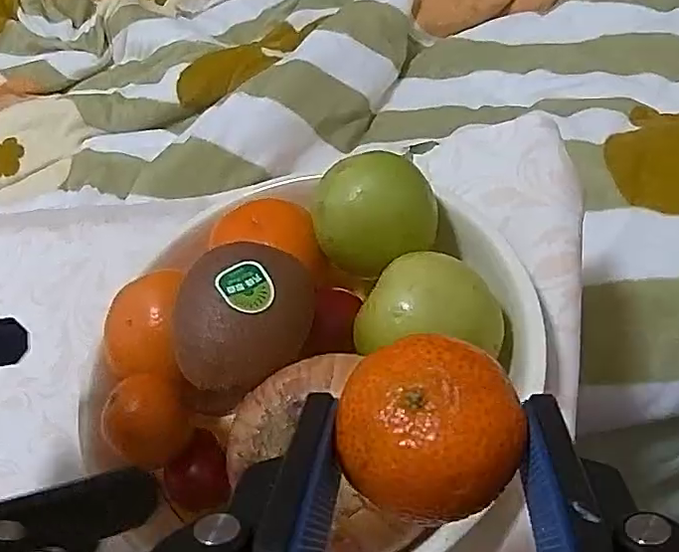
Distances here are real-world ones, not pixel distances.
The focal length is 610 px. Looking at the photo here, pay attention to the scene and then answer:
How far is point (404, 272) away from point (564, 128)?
35.6 cm

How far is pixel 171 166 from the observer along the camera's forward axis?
595mm

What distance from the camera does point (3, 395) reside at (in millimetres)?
318

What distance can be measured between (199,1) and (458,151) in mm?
860

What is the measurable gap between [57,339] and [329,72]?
1.468 ft

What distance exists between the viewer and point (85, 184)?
0.74 meters

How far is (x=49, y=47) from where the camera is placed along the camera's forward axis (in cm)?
96.6

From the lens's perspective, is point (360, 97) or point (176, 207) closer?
point (176, 207)

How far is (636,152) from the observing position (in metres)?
0.44

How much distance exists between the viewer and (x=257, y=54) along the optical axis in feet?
2.43

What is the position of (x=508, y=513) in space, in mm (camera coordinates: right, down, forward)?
(59, 87, 204)

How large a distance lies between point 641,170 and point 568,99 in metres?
0.19

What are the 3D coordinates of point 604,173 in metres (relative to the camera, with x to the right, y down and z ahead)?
(0.208, -0.081, 0.446)

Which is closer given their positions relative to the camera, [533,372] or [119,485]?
[119,485]

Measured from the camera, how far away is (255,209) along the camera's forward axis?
274 mm

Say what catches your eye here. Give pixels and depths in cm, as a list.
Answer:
- white bowl (524, 301): 22.6 cm
- kiwi (244, 312): 20.6 cm
- green-striped floral quilt (424, 59): 72.3 cm

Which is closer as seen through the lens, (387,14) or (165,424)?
(165,424)

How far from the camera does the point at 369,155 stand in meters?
0.25
